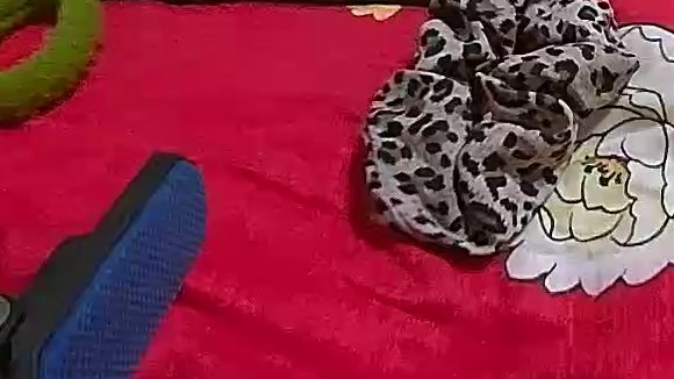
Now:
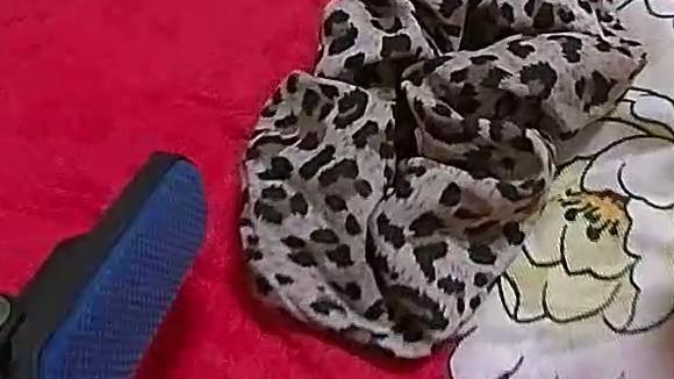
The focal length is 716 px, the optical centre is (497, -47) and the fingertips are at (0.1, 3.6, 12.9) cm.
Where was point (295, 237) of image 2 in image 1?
[403, 174]
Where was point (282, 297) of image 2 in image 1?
[394, 214]
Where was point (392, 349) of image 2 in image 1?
[468, 249]
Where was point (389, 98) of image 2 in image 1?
[467, 83]
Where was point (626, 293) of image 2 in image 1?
[627, 221]
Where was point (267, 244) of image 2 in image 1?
[385, 178]
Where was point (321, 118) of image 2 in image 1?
[421, 97]
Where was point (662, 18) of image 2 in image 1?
[652, 41]
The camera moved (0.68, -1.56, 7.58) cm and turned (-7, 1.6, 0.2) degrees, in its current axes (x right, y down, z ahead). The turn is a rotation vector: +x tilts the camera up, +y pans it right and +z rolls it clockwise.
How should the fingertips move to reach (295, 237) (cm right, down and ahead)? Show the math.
Match in image 1: (403, 174)
Lens distortion: large, but it mostly cancels out here
Without the rotation = (403, 174) rotated by (7, -1.6, -0.2) degrees = (386, 82)
Shift in y = 82 - 237 = -155 px
Pixels from centre = 82 - (-47) = 129 px
Depth = (focal length * move down - pixels from centre * move ahead) / shift = (716 * (-1.56) - 129 * 7.58) / (-155) = (-1116.96 - 977.82) / (-155) = -2094.78 / (-155) = 13.5 cm
Right of the camera ~ -4.1 cm
Down from the camera ~ 5.9 cm
Offset = (right, down, depth) - fingertips = (-4.1, 5.9, 13.5) - (0.1, 3.6, 12.9) = (-4.2, 2.3, 0.6) cm
Is that point where the fingertips would close? no
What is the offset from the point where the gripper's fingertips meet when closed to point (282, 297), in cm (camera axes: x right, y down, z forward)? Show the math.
Match in image 1: (394, 214)
Lens distortion: too large to triangulate
Estimated depth ~ 12.0 cm
Right of the camera ~ -4.1 cm
Down from the camera ~ 6.5 cm
Offset = (right, down, depth) - fingertips = (-4.1, 6.5, 12.0) - (0.1, 3.6, 12.9) = (-4.2, 2.9, -0.9) cm
Is that point where the fingertips would close? no
